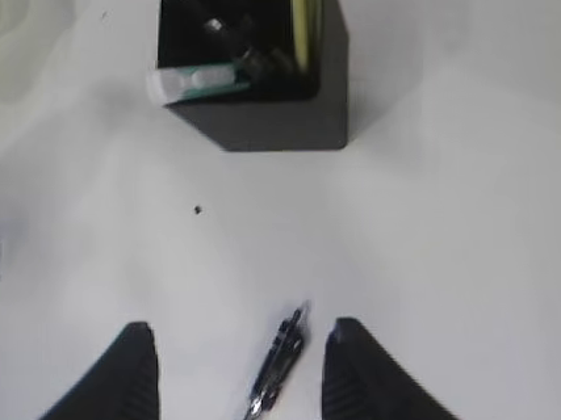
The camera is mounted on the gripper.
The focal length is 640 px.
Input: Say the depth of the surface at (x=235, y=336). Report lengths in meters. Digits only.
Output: 0.36
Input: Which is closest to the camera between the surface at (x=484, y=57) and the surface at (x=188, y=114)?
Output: surface at (x=188, y=114)
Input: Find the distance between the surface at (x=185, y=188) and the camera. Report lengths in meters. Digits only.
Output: 0.38
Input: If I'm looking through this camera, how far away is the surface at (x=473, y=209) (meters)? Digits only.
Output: 0.35
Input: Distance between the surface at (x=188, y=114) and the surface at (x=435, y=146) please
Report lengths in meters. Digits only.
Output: 0.14
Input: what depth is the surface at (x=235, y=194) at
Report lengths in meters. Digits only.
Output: 0.38
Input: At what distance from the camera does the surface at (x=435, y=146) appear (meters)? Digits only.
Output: 0.36
